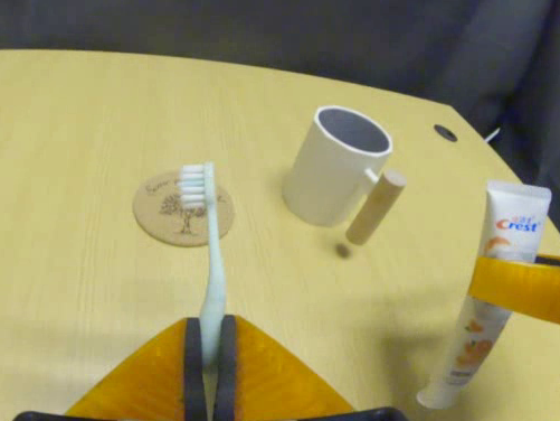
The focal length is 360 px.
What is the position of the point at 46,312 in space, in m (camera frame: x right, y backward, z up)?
(-0.160, -0.206, -0.088)

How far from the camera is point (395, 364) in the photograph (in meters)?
0.27

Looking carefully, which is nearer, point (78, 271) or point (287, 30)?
point (78, 271)

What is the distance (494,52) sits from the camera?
2.401ft

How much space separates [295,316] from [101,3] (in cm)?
68.8

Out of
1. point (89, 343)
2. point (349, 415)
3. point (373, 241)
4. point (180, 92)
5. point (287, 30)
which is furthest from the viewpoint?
point (287, 30)

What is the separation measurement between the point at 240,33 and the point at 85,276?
61.7cm

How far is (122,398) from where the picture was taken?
8.3cm

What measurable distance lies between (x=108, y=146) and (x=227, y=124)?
0.16 metres

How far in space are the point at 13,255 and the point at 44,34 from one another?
1.984 feet

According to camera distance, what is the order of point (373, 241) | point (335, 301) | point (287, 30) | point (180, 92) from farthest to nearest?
point (287, 30) > point (180, 92) > point (373, 241) > point (335, 301)

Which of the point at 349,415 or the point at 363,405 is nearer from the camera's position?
the point at 349,415

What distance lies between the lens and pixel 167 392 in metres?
0.09

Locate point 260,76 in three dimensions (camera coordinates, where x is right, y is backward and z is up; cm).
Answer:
(-2.6, -57.3, 25.8)

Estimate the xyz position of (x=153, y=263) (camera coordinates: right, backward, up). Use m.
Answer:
(-0.098, -0.269, -0.050)

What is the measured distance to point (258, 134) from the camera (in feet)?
1.45

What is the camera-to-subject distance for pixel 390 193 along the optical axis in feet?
0.93

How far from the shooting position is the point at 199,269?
28.0 centimetres

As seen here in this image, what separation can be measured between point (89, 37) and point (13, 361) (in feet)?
2.24

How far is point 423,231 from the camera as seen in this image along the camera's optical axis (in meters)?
0.41

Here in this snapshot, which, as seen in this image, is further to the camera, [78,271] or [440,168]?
[440,168]

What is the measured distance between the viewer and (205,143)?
39.7 centimetres

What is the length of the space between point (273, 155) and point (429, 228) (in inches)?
8.68
